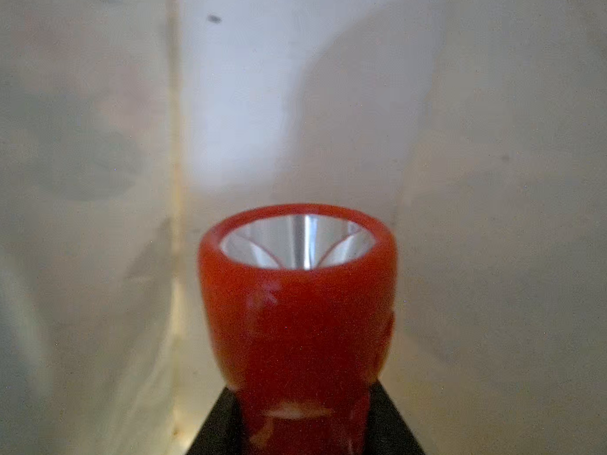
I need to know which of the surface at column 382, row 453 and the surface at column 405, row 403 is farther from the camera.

the surface at column 405, row 403

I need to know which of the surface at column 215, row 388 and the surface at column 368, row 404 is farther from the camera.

the surface at column 215, row 388

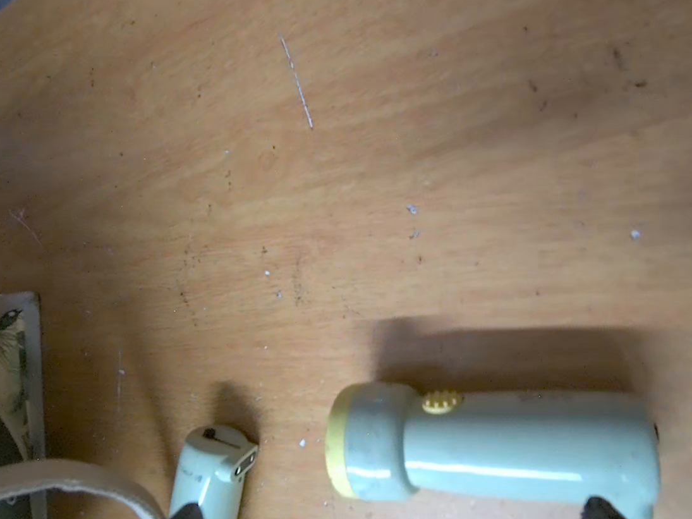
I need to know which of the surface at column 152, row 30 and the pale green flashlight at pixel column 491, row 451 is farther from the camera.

the surface at column 152, row 30

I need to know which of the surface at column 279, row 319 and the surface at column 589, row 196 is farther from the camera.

the surface at column 279, row 319

